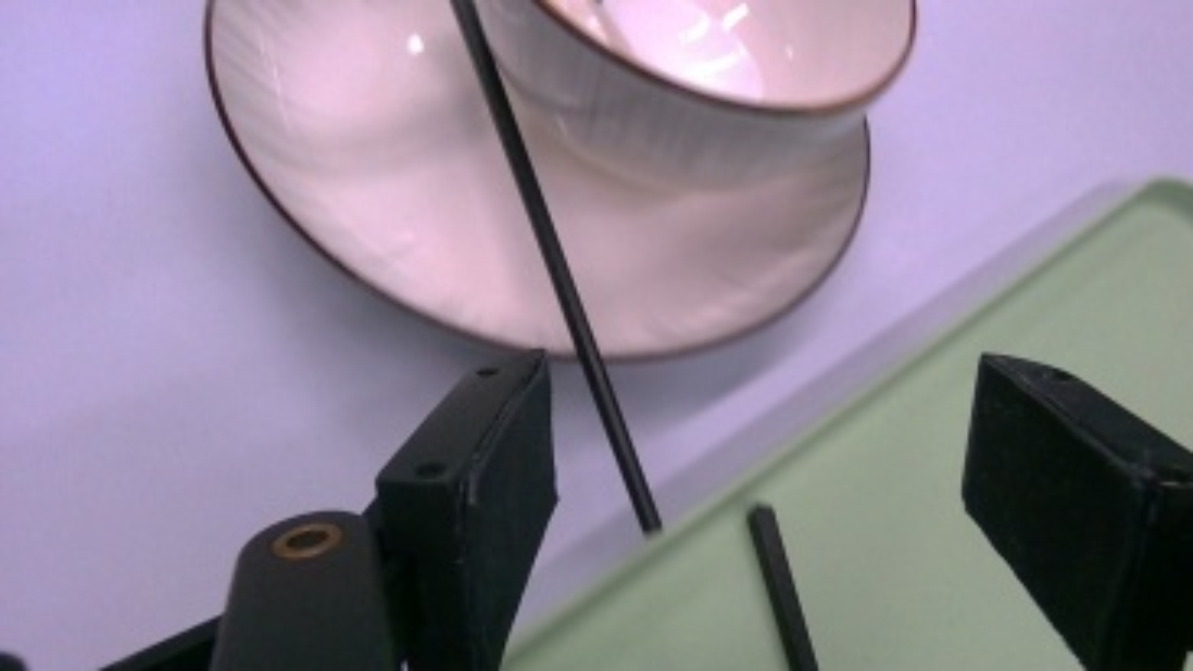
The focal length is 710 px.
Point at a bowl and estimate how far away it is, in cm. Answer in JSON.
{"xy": [699, 89], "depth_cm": 14.7}
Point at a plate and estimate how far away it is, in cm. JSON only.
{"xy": [347, 96], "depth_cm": 19.4}
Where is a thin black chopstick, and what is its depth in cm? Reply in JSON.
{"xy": [510, 138], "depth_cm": 17.2}
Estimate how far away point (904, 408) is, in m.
0.219
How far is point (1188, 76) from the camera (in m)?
0.345
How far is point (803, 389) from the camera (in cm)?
21.4
